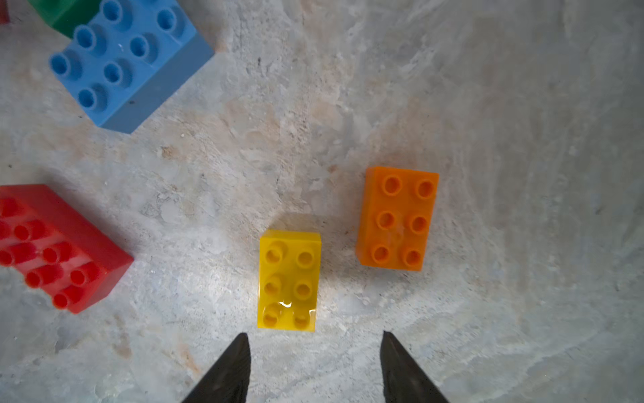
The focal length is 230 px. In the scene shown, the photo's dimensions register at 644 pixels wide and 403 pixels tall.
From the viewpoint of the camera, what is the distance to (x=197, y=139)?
0.126 meters

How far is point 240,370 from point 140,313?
0.106 meters

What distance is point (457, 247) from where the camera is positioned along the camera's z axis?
0.136 meters

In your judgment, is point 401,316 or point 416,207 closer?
point 416,207

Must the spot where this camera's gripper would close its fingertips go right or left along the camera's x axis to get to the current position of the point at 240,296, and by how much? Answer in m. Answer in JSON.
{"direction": "left", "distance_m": 0.046}

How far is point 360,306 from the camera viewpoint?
14.1 centimetres

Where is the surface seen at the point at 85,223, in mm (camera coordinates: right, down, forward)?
(-133, 6, 131)

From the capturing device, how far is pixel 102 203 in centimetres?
13.2

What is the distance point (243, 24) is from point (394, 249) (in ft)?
0.442

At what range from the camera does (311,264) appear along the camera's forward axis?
0.113m

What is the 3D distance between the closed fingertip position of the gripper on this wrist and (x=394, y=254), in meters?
0.055

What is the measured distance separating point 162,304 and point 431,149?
18.4cm

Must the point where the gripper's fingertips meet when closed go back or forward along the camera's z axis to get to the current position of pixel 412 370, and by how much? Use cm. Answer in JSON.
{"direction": "back", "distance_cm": 2.5}

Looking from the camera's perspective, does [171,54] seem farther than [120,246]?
No

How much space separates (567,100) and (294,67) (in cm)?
15.1

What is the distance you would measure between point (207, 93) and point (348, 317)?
14.7 cm

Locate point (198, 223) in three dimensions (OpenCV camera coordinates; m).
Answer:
(-0.068, 0.006, 0.133)

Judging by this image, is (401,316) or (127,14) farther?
(401,316)

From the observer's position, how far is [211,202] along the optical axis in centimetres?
13.1

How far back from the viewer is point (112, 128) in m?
0.114

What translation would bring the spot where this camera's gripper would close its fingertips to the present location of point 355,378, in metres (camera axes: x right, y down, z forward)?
(0.028, 0.052, 0.054)

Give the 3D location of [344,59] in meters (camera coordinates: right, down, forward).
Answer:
(0.017, -0.076, 0.120)

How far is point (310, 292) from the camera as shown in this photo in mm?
115

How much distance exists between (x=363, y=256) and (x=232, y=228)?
7.7 cm

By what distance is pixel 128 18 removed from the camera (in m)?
0.100
